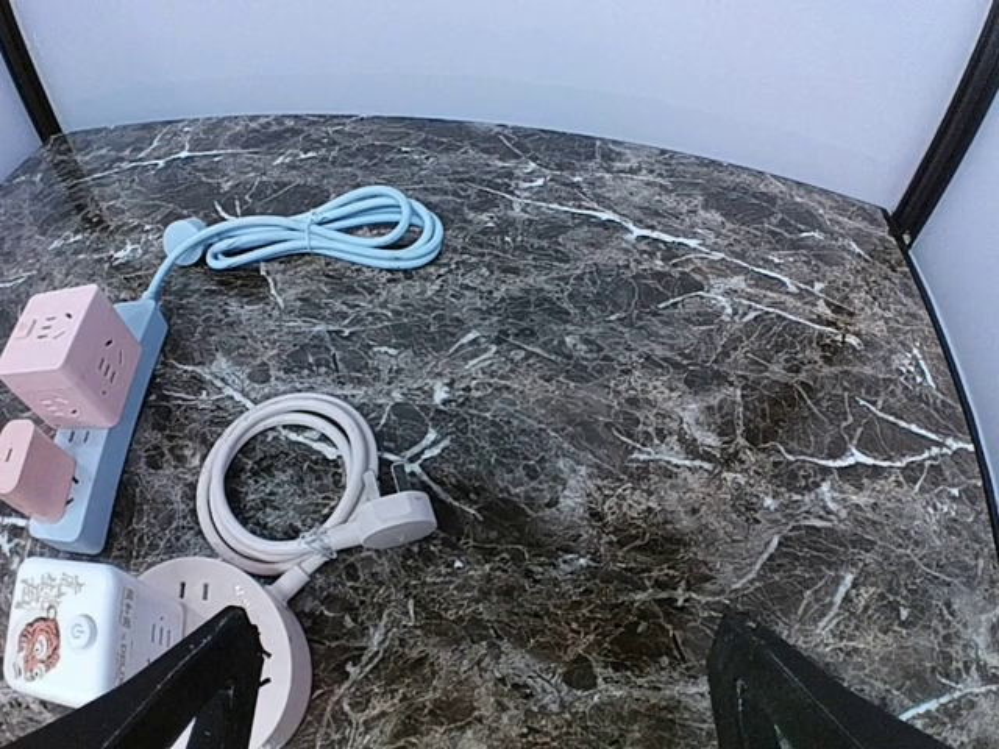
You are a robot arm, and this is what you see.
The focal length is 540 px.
- the white cube seen at (71, 624) vs the blue power strip seen at (110, 453) nearest fingers: The white cube
- fingers to the white plug seen at (398, 520) forward along the approach axis: 11.2 centimetres
- range to the pink cube seen at (71, 351) from gripper tips: 25.2 centimetres
- lateral gap from the fingertips to the pink adapter seen at (31, 468): Left 23.0 centimetres
